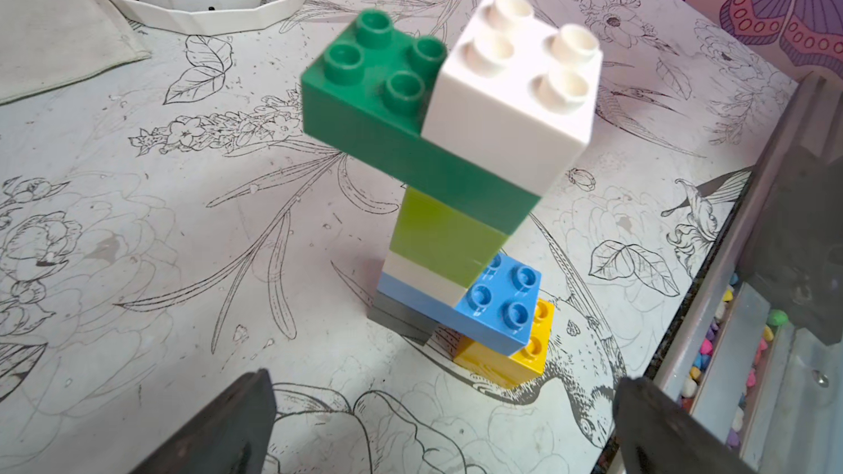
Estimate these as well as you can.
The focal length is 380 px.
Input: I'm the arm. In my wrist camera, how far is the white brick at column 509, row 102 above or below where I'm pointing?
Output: up: 6.8 cm
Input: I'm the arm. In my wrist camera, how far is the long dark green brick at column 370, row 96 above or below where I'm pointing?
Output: up: 6.5 cm
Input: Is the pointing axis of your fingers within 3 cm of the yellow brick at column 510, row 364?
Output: nope
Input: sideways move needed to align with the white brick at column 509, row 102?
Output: right: 1.2 cm
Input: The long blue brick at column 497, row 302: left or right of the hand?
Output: right
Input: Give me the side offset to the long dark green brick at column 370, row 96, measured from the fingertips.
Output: left: 1.8 cm
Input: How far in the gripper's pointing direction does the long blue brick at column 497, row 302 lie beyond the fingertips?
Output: 5.6 cm
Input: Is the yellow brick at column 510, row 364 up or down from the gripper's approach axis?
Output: down
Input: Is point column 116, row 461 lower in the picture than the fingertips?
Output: yep
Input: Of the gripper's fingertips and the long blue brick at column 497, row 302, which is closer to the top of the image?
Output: the long blue brick at column 497, row 302
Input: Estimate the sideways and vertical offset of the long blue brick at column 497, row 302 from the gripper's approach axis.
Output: right: 2.0 cm, down: 2.3 cm
